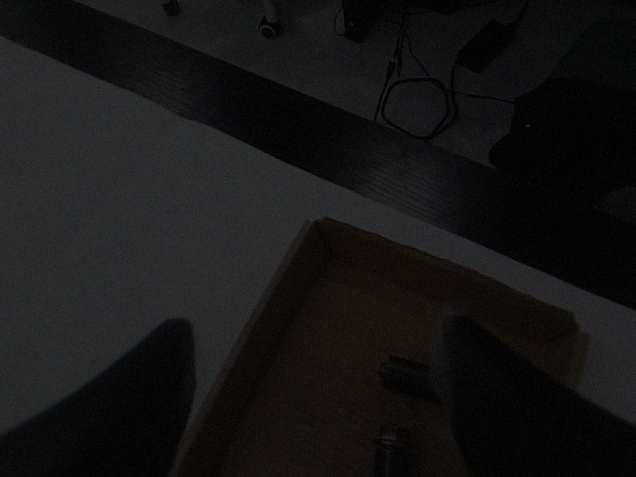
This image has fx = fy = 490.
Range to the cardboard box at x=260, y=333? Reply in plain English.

From the viewpoint of this photo, the cardboard box at x=260, y=333 is 271 mm away.

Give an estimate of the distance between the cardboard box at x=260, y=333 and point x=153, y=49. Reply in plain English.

distance from the cardboard box at x=260, y=333 to point x=153, y=49 is roughly 302 mm

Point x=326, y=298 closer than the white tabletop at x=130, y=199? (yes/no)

Yes

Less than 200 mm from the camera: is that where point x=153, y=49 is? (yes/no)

No

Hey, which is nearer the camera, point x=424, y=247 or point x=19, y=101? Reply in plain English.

Looking at point x=424, y=247 and point x=19, y=101, what sits nearer the lens is point x=424, y=247.

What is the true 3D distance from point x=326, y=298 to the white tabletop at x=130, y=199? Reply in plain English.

A straight line from point x=326, y=298 to the white tabletop at x=130, y=199 would be 167 mm long.

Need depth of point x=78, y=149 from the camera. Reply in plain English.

From the viewpoint of this photo, point x=78, y=149 is 392 mm away.

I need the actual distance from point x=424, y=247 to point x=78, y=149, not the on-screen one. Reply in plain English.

Measured point to point, point x=424, y=247 and point x=78, y=149 are 282 mm apart.

